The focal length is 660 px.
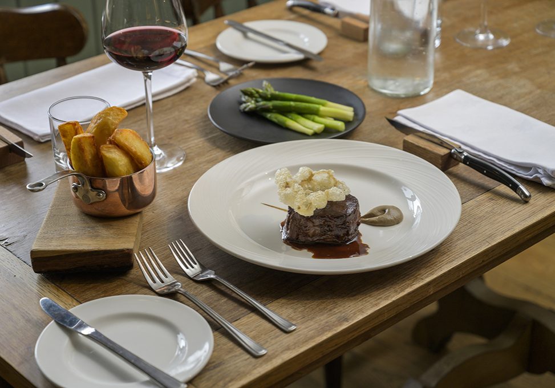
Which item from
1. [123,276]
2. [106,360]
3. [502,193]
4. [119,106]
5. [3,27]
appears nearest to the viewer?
[106,360]

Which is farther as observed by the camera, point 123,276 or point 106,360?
point 123,276

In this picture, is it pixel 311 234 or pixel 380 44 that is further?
pixel 380 44

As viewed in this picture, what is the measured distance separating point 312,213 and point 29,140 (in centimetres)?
65

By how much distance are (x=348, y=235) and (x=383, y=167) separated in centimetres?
21

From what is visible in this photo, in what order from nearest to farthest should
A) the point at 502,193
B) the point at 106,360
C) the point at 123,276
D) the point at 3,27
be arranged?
the point at 106,360
the point at 123,276
the point at 502,193
the point at 3,27

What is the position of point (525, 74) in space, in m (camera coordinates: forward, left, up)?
(1.49, -0.56, 0.27)

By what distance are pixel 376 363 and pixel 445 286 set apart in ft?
3.84

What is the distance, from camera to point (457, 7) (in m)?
1.91

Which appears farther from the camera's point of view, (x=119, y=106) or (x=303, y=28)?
(x=303, y=28)

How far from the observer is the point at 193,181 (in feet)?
3.69

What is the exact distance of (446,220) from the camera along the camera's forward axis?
93 cm

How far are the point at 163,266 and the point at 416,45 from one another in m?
0.75

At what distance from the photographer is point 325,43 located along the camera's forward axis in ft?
5.43

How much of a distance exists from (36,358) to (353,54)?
1150mm

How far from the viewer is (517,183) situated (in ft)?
3.47

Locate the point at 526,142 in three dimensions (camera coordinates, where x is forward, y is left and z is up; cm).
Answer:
(119, -45, 9)

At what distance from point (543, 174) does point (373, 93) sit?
454 millimetres

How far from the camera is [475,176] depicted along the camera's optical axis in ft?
3.69

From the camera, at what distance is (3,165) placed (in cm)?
117

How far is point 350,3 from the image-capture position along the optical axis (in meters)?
1.88

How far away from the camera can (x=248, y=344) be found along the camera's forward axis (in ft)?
2.48

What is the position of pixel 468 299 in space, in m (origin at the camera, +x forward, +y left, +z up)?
(1.83, -0.53, -0.29)
